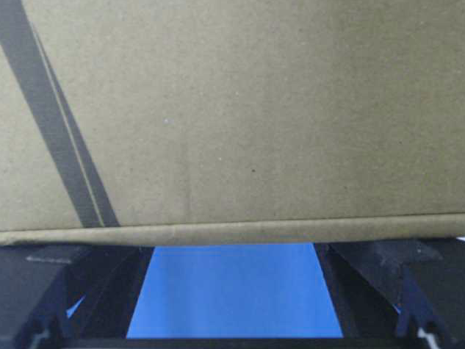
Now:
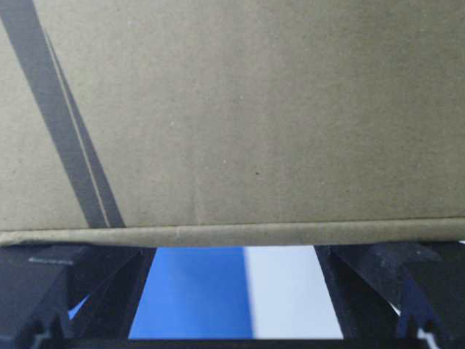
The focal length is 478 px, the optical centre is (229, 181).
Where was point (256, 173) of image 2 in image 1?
moved
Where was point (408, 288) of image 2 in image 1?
on the gripper
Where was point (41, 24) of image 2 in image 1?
moved
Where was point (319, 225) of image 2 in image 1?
moved
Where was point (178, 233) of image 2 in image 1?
moved
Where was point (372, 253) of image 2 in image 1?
on the gripper
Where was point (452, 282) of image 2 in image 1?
on the gripper
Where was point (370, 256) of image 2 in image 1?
on the gripper
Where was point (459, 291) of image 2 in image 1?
on the gripper
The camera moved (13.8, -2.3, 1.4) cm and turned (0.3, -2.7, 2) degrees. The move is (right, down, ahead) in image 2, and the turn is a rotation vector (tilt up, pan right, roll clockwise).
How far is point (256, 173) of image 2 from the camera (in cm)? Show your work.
Same point in image 1: it moved, so can't triangulate
Depth by eye ≈ 9.6 cm
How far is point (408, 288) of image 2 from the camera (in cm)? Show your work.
Same point in image 1: it moves with the camera, so can't triangulate
Depth by eye ≈ 8.5 cm
